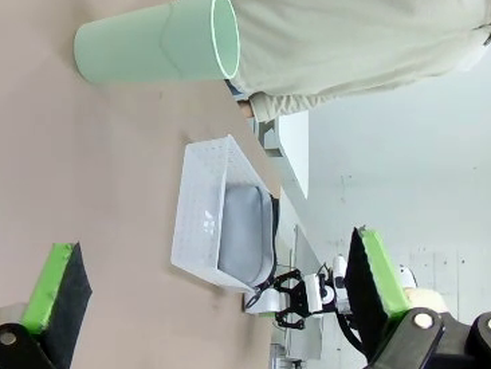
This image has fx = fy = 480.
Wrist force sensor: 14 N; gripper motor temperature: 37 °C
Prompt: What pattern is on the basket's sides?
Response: Small perforated holes

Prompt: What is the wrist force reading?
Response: The wrist force sensor reads 14 N.

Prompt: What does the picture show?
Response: A gripper's view of a table with a light green cup and a white basket holding a grey item, with a person standing nearby.

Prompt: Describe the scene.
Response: A tan tabletop holds a pale green cup and a white plastic basket with a grey pouch-like item inside. Two gripper fingers with green and black pads show at the edges. A person in a light-coloured top is beside the table, and some robotic equipment stands near a white wall.

Prompt: Hey, how wide's the green cup at (x=154, y=46)? Reply in plain English.
Response: That'd be about 7.5 centimeters.

